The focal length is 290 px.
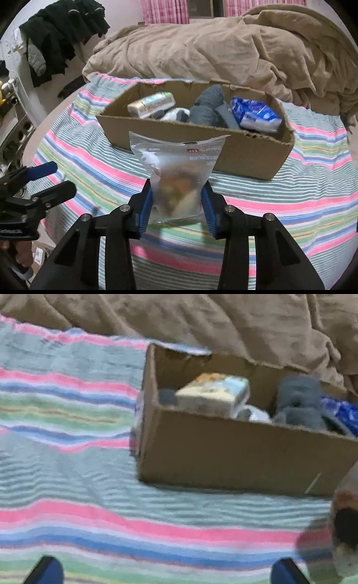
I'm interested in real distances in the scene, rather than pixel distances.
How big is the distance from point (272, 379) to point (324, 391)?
72 millimetres

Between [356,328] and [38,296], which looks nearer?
[38,296]

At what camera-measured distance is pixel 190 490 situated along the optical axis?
20.7cm

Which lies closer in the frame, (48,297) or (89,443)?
(89,443)

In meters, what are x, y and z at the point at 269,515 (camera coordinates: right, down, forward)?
(0.070, 0.057, 0.208)

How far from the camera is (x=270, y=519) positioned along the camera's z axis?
205mm

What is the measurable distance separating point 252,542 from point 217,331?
313mm

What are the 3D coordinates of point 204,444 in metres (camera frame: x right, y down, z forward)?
(0.016, 0.004, 0.184)

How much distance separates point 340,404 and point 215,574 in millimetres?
226

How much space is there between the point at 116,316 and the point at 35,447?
0.853 feet

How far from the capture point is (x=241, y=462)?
0.196 meters

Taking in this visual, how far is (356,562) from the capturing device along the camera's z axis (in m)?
0.150

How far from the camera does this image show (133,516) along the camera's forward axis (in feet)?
0.570

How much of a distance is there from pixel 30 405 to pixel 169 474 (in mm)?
162

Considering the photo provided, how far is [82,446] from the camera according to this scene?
240 mm

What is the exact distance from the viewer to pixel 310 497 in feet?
0.763

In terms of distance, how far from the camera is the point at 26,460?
0.185 meters

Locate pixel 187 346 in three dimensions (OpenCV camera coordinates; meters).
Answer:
(0.012, -0.126, 0.380)

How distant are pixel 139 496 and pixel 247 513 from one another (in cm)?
8.0

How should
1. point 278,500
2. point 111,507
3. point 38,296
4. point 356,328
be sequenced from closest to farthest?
point 111,507 → point 278,500 → point 38,296 → point 356,328

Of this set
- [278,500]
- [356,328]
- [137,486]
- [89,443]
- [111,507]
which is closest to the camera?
[111,507]

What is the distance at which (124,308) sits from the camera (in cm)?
38.7

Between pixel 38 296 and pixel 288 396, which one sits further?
pixel 38 296
